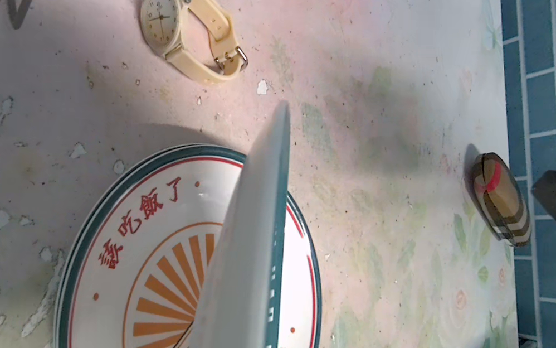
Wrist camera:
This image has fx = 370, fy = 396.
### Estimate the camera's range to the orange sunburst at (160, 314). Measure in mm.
185

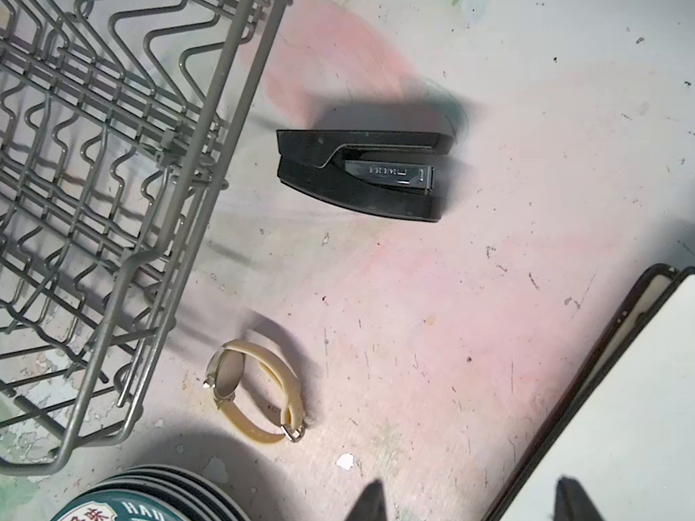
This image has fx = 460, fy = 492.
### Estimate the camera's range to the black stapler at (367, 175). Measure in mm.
269

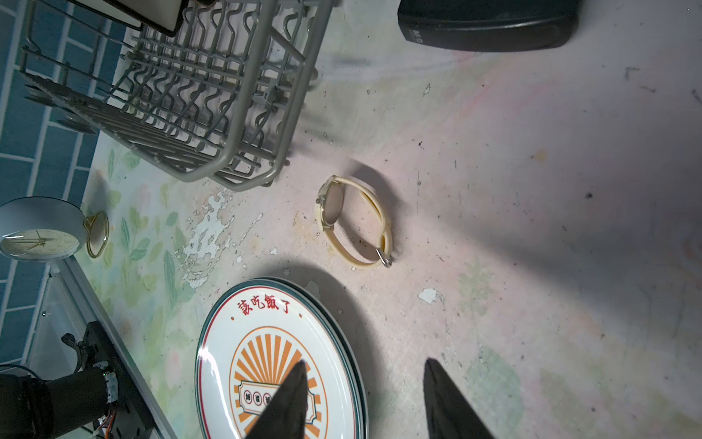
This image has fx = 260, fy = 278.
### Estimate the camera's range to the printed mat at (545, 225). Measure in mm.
146

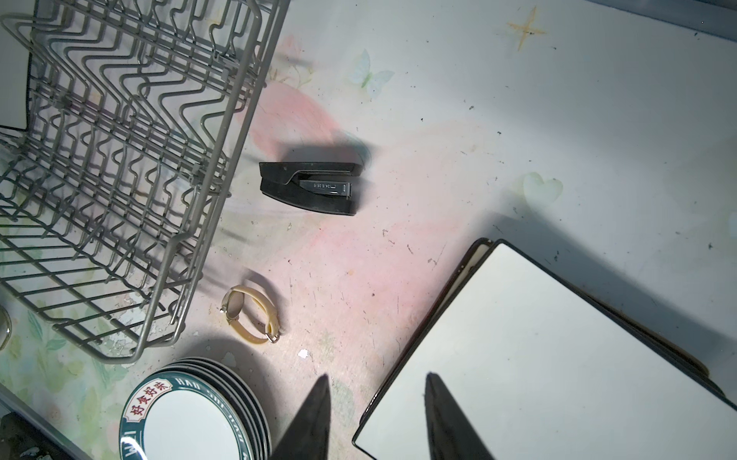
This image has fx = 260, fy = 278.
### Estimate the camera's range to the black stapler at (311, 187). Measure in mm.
258

